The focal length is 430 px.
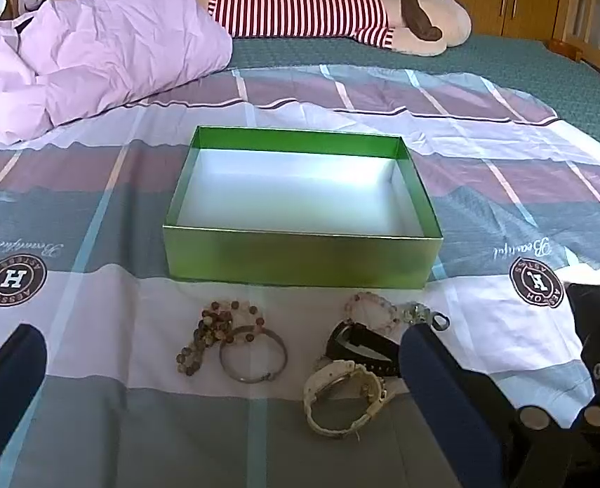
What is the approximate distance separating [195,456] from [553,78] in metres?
1.392

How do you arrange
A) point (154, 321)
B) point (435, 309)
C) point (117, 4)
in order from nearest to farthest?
point (154, 321) → point (435, 309) → point (117, 4)

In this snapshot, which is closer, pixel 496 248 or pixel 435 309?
pixel 435 309

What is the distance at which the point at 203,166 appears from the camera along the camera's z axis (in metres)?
0.569

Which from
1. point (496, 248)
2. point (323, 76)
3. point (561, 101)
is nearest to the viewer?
point (496, 248)

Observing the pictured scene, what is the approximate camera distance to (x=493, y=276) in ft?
1.582

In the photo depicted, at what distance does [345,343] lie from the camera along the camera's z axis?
1.316 ft

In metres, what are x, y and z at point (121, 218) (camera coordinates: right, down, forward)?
(-0.215, -0.029, 0.490)

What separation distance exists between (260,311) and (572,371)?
0.346 m

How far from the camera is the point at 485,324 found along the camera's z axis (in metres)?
0.431

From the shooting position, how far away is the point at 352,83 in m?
0.870

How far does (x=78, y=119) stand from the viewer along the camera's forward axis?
2.194ft

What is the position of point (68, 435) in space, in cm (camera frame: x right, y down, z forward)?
(-18.0, 16.3, 29.1)

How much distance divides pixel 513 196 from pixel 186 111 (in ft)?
1.875

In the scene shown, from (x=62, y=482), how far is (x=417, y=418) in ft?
0.960

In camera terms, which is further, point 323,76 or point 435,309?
point 323,76

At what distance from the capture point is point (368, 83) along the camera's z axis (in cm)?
87.7

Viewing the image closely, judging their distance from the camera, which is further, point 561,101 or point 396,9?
point 396,9

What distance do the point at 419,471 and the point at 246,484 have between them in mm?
138

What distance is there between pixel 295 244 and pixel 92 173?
13.67 inches

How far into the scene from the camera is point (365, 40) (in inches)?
44.31

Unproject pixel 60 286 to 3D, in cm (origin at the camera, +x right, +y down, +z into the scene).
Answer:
(-25.2, 5.1, 40.9)

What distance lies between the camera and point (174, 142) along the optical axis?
64.4 cm
